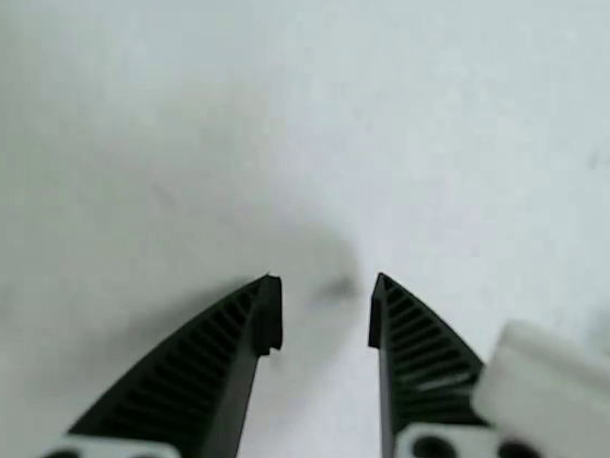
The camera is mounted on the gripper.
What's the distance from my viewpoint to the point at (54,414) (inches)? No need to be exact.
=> 5 inches
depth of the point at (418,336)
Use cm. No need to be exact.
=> 10 centimeters
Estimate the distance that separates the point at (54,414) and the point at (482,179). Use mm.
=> 127 millimeters
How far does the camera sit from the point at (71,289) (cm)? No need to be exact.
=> 12 centimeters
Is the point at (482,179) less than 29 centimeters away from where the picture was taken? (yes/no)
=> yes
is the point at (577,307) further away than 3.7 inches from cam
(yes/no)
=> yes
